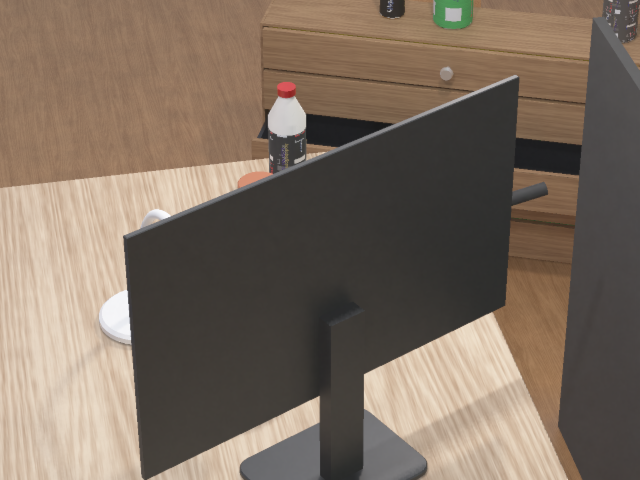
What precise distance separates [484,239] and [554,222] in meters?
1.60

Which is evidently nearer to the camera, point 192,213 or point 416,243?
point 192,213

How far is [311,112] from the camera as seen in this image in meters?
4.19

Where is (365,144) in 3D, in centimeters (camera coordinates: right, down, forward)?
(5.6, -11.7, 240.7)

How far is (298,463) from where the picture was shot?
2678 mm

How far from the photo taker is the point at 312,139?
429.0cm

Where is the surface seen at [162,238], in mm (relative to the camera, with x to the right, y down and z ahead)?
(-183, -2, 2268)

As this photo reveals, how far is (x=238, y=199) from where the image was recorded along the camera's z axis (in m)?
2.31

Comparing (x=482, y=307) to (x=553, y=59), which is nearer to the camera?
(x=482, y=307)

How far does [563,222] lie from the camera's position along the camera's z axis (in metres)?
4.21

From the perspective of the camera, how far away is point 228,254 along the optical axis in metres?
2.35

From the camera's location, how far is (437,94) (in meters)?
4.10

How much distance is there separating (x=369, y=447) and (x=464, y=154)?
449 mm

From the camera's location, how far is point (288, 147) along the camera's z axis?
3.19m

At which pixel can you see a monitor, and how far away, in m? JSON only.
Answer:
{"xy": [320, 291], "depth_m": 2.483}

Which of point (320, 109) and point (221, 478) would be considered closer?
point (221, 478)

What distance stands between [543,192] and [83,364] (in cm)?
79.0

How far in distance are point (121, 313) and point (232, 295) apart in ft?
1.94
